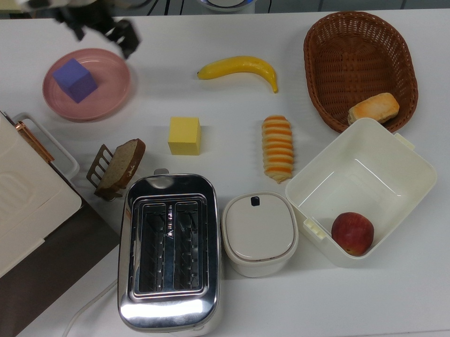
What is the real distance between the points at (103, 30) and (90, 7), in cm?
7.3
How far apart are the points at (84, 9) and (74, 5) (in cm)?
1.4
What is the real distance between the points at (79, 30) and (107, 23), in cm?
11.5
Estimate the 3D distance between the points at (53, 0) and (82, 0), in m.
0.04
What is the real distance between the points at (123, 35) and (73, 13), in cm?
8.1
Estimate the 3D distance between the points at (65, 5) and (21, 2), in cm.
6.0
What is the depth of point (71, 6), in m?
0.61
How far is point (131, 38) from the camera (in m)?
0.70
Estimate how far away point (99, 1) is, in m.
0.63
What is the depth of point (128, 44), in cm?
70.6
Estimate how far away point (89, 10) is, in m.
0.63
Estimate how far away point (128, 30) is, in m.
0.69
